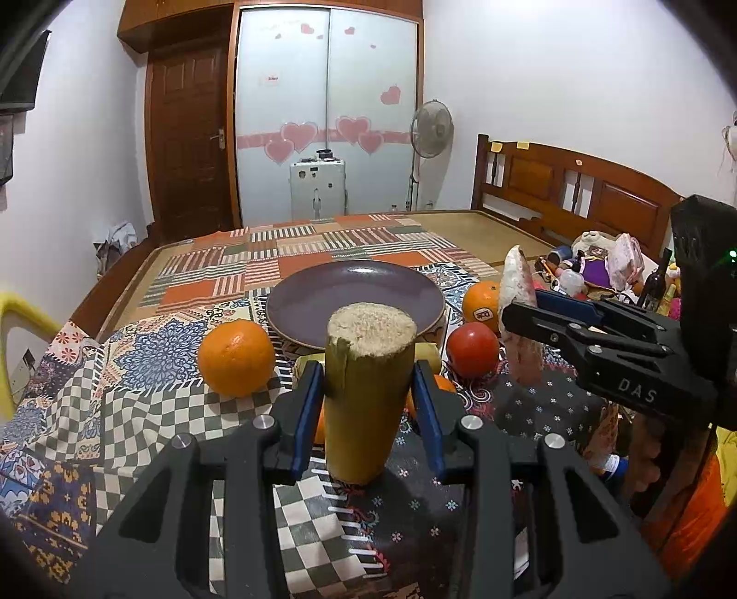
Depth-wise, which is further back, pixel (491,101) or the empty purple plate? Pixel (491,101)
Depth-wise, which is further back, pixel (469,189) or pixel (208,174)? Pixel (208,174)
Find a patchwork-print cloth. Give the pixel, then the depth in cm. (152,350), 25.1cm
Locate a red tomato with one point. (473,349)
For this image, determine the depth of pixel (201,420). 18.2cm
